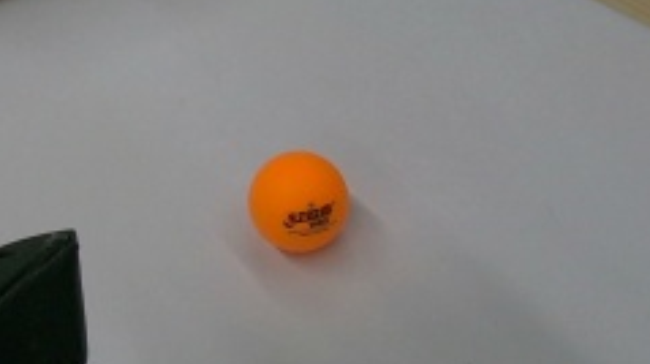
How wide is the orange ball near column 297, row 191, for grasping purposes?
Answer: 38 mm
